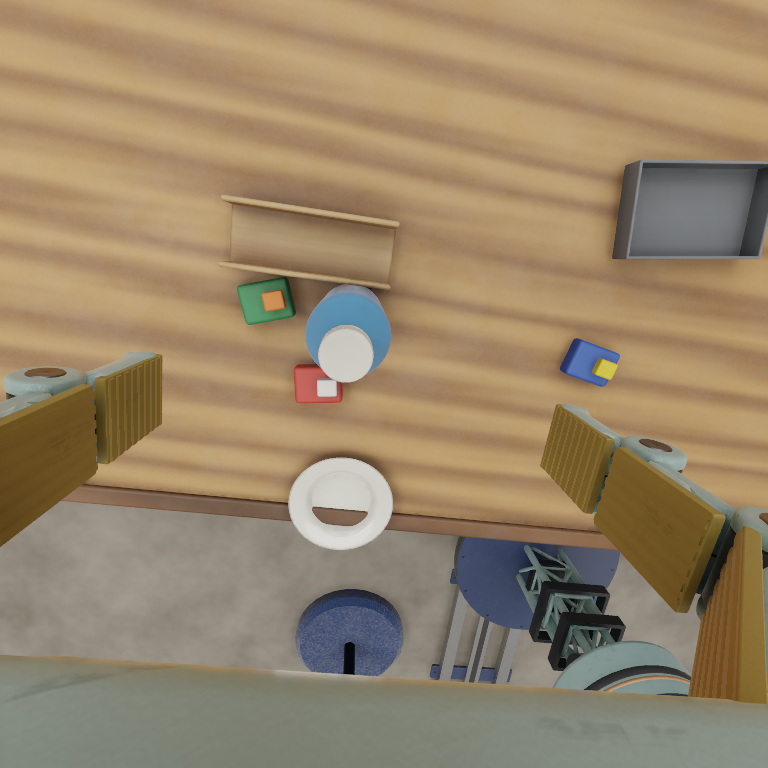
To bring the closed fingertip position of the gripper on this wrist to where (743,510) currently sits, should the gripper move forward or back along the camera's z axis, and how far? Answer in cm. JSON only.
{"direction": "back", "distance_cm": 8.2}

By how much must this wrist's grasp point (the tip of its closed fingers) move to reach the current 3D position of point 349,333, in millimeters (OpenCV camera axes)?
(-11, -44, 63)

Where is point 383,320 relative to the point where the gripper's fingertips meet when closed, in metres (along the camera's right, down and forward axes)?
(0.009, -0.060, 0.123)

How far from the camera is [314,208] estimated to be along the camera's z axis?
0.427 metres

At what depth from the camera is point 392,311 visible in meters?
0.459

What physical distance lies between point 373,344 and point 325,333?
3.4cm

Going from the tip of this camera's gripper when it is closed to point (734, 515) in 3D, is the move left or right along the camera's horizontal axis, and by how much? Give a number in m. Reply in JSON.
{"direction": "right", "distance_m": 0.104}

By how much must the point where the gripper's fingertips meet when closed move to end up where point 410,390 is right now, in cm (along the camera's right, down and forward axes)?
(3.9, -0.6, 28.5)

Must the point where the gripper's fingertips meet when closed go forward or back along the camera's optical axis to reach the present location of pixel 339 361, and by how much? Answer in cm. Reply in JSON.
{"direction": "forward", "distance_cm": 6.7}

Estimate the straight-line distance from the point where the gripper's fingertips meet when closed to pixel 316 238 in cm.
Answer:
28.2

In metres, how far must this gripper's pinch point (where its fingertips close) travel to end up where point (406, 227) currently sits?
0.294

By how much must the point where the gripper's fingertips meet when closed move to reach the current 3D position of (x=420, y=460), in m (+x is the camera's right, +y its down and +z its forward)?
(0.053, 0.076, 0.310)

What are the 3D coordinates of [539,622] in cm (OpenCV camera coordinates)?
(38.9, 59.7, 108.8)

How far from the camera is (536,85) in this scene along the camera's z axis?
408mm

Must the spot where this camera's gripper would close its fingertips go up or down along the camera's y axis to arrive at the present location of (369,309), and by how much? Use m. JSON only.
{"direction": "up", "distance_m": 0.067}

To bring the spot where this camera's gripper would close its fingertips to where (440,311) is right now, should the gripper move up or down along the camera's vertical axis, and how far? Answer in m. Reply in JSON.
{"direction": "up", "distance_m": 0.090}

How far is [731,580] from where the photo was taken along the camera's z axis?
3.69 inches

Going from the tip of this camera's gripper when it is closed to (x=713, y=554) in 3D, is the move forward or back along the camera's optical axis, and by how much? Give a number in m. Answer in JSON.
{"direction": "back", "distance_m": 0.074}

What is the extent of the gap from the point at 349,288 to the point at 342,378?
127 mm
